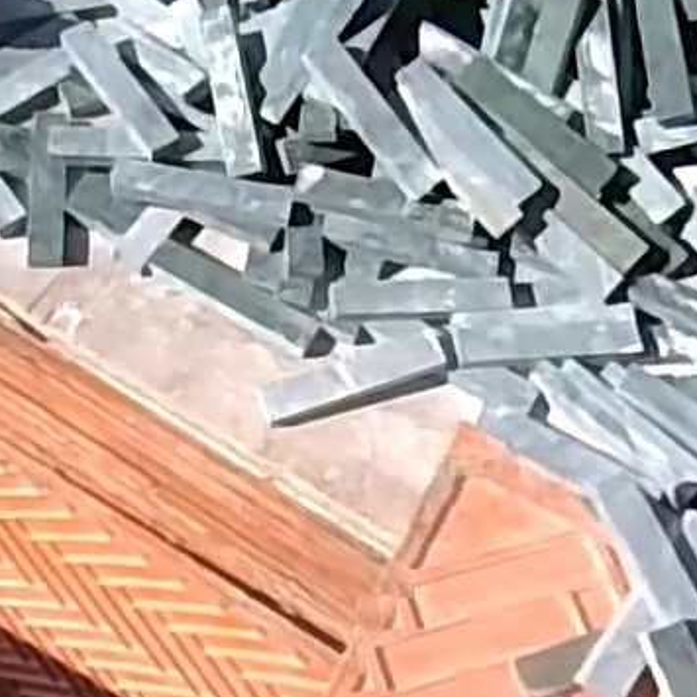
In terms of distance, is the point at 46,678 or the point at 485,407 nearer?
the point at 485,407

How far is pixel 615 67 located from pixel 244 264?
14.7cm

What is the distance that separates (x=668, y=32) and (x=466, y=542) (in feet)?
0.62

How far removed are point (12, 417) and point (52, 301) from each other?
6.89 inches

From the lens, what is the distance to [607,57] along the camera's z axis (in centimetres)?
44.3

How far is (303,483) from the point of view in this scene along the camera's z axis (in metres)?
0.42

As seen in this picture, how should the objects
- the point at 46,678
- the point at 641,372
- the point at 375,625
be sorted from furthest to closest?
the point at 46,678 > the point at 641,372 > the point at 375,625

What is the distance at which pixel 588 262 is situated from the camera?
44.6cm

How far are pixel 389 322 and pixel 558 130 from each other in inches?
3.50

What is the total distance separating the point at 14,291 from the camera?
0.43m

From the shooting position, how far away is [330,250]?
44.6 cm

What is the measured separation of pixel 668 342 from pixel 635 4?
0.12 meters

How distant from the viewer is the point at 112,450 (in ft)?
1.95

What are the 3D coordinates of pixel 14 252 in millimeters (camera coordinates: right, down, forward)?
(-118, -34, 438)

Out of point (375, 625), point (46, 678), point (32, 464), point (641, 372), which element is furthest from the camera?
point (46, 678)

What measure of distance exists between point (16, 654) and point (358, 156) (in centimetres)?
43.2

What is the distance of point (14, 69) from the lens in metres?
0.46

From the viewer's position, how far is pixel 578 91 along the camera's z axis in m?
0.45

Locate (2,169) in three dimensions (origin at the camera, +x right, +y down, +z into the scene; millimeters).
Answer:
(-124, -64, 444)

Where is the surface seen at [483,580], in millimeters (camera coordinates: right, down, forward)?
(41, 71, 408)

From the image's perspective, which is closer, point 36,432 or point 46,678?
point 36,432

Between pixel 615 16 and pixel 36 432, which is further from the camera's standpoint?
pixel 36 432

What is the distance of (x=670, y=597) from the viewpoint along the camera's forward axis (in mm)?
386
